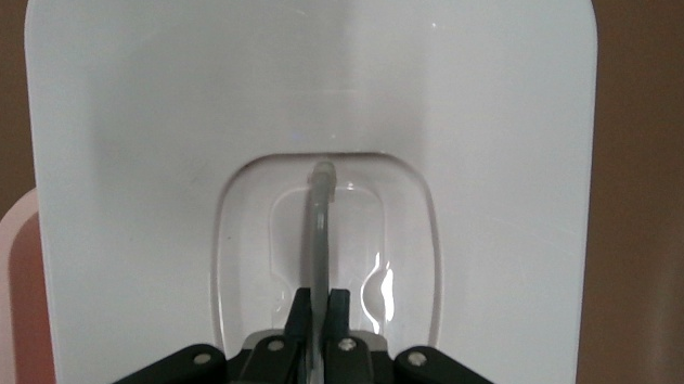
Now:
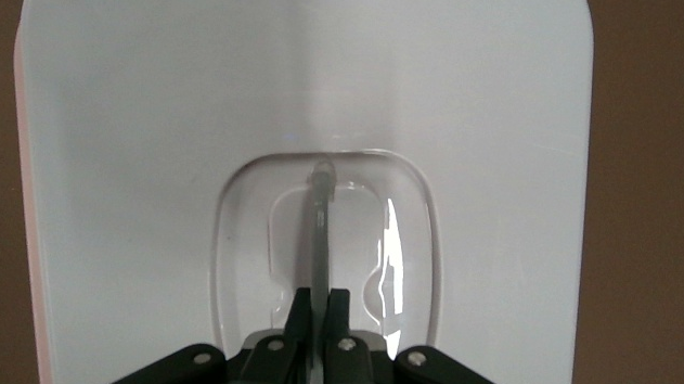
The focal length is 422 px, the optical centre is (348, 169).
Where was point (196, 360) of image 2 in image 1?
on the gripper
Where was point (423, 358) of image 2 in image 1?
on the gripper
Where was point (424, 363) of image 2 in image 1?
on the gripper
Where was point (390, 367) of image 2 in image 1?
on the gripper
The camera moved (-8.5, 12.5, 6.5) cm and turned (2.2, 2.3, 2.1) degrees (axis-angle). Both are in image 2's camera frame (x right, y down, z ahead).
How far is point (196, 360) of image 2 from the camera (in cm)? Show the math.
Same point in image 1: it moves with the camera, so can't triangulate
Depth ≈ 11.0 cm
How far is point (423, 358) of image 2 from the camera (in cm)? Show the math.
Same point in image 1: it moves with the camera, so can't triangulate
Depth ≈ 11.0 cm
